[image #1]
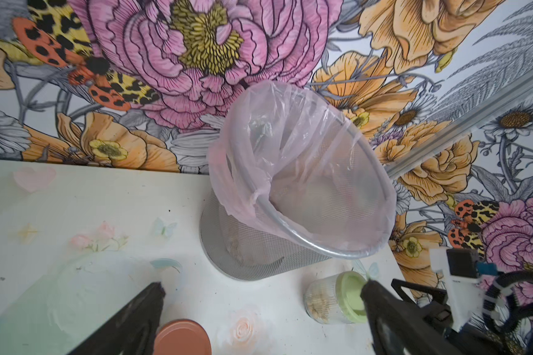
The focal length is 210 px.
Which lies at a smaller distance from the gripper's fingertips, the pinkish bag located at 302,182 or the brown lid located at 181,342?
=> The brown lid
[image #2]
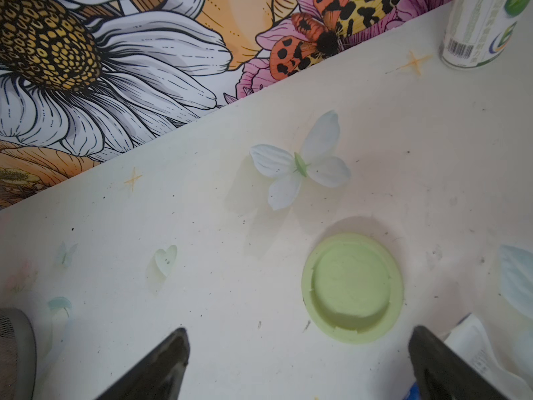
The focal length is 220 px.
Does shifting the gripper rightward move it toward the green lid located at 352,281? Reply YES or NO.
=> YES
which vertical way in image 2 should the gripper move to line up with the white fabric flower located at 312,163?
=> Up
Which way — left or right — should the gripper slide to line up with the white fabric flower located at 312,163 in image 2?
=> Right
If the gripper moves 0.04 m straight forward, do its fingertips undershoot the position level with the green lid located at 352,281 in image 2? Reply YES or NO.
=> YES
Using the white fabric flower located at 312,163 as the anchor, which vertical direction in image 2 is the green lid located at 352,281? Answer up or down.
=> Down
